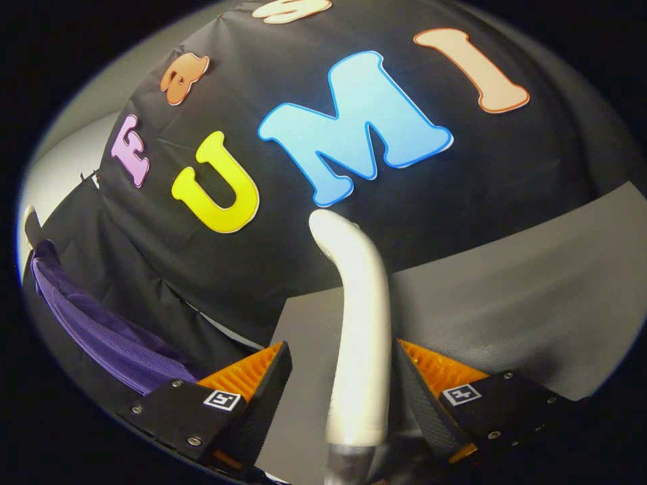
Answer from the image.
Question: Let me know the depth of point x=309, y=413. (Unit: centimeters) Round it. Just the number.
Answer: 14

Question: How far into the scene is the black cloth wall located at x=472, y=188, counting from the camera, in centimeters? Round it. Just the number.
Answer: 40

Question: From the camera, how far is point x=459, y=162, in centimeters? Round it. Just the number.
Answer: 38

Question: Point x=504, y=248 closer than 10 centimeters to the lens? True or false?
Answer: false

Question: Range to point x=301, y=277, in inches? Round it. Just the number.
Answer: 28

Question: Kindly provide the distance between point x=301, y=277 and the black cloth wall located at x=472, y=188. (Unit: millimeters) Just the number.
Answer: 573

